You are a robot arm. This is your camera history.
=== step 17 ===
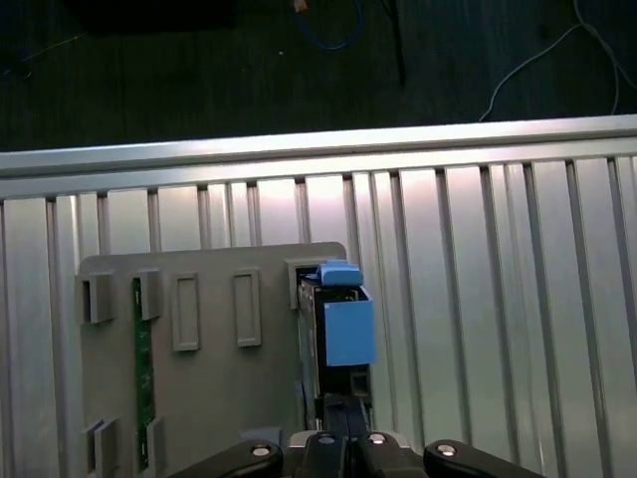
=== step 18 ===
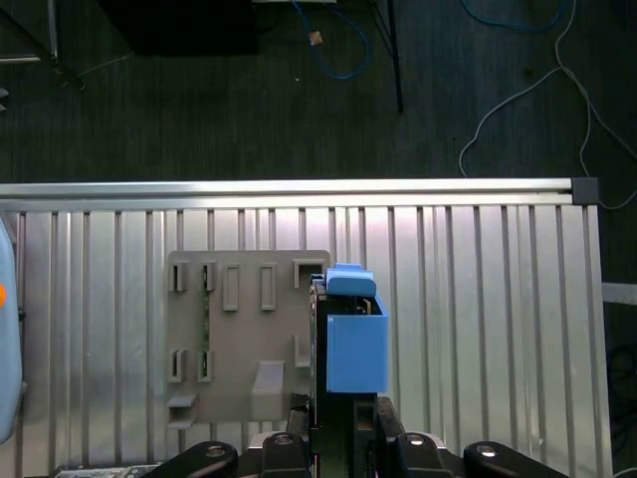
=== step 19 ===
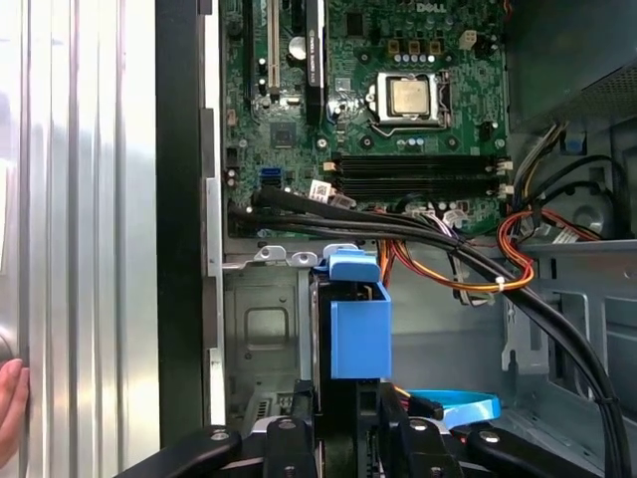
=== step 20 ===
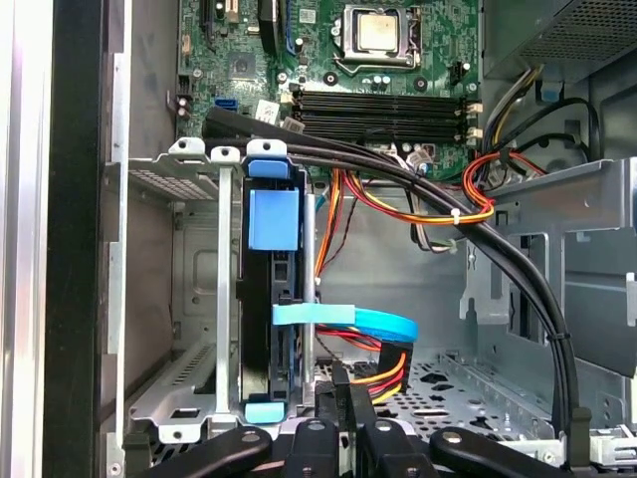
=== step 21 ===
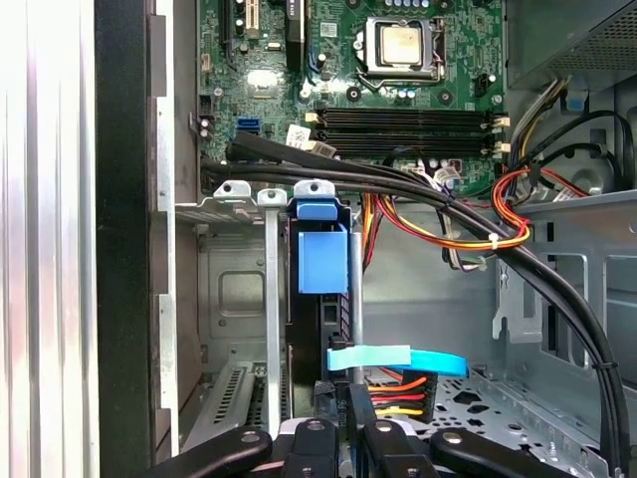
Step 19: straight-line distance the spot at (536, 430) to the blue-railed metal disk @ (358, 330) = 245 millimetres
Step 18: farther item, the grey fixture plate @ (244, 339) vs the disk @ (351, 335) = The grey fixture plate
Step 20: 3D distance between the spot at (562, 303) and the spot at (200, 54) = 309 millimetres
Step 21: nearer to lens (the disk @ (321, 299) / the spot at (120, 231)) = The spot at (120, 231)
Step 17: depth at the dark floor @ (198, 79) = 1114 millimetres
